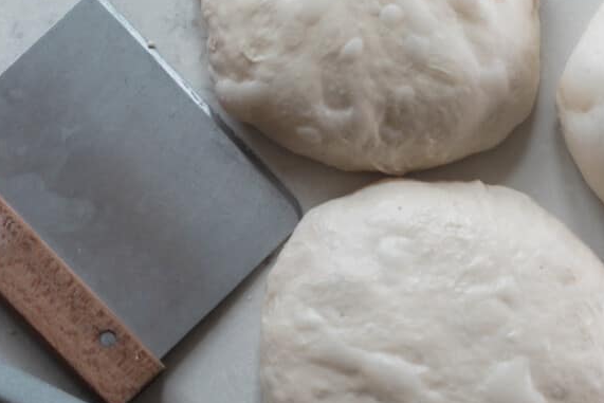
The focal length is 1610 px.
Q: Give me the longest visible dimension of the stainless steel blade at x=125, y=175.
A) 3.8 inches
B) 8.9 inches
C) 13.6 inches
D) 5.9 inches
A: D) 5.9 inches
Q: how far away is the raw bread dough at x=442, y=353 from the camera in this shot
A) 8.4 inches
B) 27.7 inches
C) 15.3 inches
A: B) 27.7 inches
